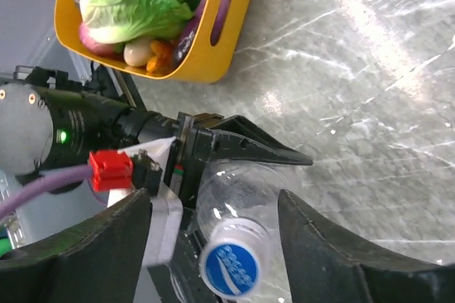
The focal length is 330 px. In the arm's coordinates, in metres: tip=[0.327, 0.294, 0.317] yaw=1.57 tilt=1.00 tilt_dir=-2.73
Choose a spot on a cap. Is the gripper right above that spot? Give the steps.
Cap: pixel (236, 252)
Where the gripper would land: (350, 173)
Error right in the image ≈ 0.012 m (as if seen from straight overhead; perspective puts the point's pixel left of the landing spot)
Error up in the image ≈ -0.023 m
Image right, in the arm's axes = (cos(yaw), sin(yaw)) = (cos(1.57), sin(1.57)) = (0.001, 1.000)
Image up, in the arm's axes = (-sin(yaw), cos(yaw)) = (-1.000, 0.001)
Move = error right * image right + error up * image up = 0.012 * (0.001, 1.000) + (-0.023) * (-1.000, 0.001) = (0.023, 0.012) m
Goal = tip + move = (0.327, 0.294) + (0.023, 0.012) = (0.350, 0.306) m
Distance to move = sqrt(0.023^2 + 0.012^2) = 0.026 m
Lined up (within 0.02 m)? 0.026 >= 0.02, so no
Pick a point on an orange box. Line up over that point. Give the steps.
Orange box: pixel (206, 63)
Where the gripper would land: (350, 173)
Error right in the image ≈ -0.165 m
Error up in the image ≈ 0.144 m
Image right, in the arm's axes = (cos(yaw), sin(yaw)) = (cos(1.57), sin(1.57)) = (0.001, 1.000)
Image up, in the arm's axes = (-sin(yaw), cos(yaw)) = (-1.000, 0.001)
Move = error right * image right + error up * image up = -0.165 * (0.001, 1.000) + 0.144 * (-1.000, 0.001) = (-0.144, -0.165) m
Goal = tip + move = (0.327, 0.294) + (-0.144, -0.165) = (0.183, 0.129) m
Distance to move = sqrt((-0.144)^2 + (-0.165)^2) = 0.219 m
Already lined up (within 0.02 m)? 0.219 >= 0.02, so no
